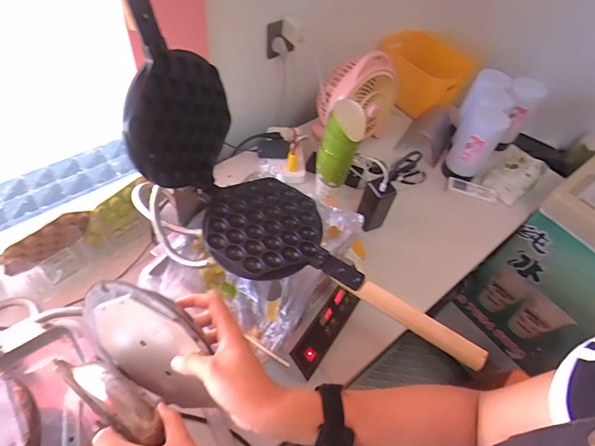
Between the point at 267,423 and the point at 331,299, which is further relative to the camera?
the point at 331,299

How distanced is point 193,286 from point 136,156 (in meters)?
0.279

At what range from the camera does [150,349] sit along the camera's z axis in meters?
0.432

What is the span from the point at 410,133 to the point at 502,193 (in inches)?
11.65

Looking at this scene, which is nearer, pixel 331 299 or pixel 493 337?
pixel 331 299

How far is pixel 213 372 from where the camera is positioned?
362mm

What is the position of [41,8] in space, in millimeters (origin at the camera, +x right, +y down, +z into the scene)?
(-1324, -1108, 1955)

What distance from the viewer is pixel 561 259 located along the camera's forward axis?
3.096 ft

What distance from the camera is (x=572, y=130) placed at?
1164mm

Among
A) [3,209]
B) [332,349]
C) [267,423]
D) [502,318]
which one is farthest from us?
[3,209]

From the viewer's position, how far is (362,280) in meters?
0.574

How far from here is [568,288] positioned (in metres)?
0.963

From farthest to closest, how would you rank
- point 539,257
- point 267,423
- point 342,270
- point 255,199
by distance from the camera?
point 539,257 > point 255,199 > point 342,270 > point 267,423

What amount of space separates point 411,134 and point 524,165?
0.980 feet

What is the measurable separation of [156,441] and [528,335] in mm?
1109

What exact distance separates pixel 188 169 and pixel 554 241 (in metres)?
0.869

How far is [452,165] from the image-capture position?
100.4 centimetres

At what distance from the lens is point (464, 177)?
1010 millimetres

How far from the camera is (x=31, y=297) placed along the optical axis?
712mm

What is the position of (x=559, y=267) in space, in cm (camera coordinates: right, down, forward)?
(64.6, 11.1, 95.6)

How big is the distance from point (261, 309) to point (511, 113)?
82.1 cm

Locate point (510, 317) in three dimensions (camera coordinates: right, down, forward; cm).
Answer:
(62.9, 27.8, 114.5)

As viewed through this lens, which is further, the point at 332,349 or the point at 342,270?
the point at 332,349
